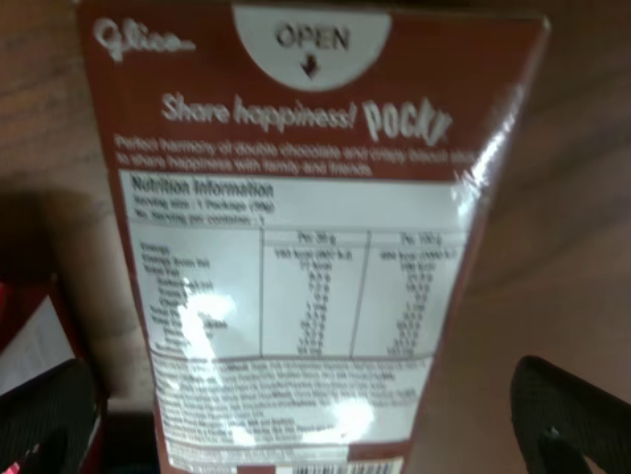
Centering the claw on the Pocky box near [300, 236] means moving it 0.0 inches to the right and 1.4 inches up.
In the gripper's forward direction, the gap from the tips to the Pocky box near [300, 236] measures 0.2 inches.
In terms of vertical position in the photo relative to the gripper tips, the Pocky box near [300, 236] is further up.
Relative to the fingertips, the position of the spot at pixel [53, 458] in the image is lower.
